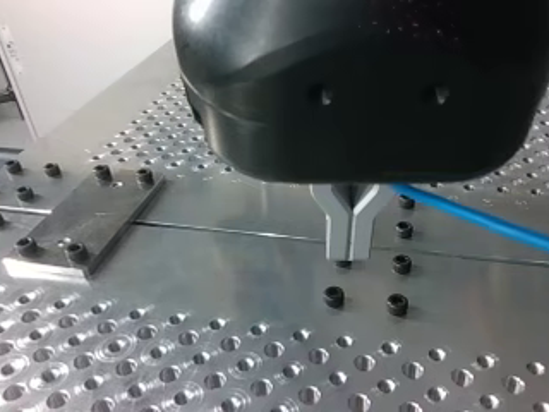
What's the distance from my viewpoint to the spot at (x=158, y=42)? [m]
Around 1.54 meters.
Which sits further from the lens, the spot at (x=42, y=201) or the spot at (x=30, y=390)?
The spot at (x=42, y=201).
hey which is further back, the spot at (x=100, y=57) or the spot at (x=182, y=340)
The spot at (x=100, y=57).
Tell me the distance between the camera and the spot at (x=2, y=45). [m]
Around 1.68 meters.
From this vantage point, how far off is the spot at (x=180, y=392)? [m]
Around 0.21 meters.
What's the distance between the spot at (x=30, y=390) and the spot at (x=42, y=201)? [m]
Around 0.15 meters.
